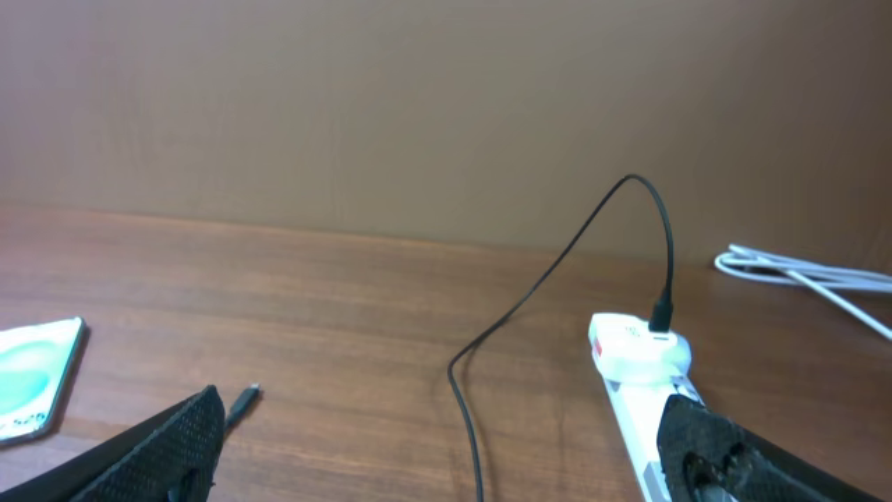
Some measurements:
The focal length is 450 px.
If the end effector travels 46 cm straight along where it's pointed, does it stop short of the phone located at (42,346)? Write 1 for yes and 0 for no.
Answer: 0
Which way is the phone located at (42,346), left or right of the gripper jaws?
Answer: Left
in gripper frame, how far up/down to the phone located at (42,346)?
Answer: Down by 16.3 cm
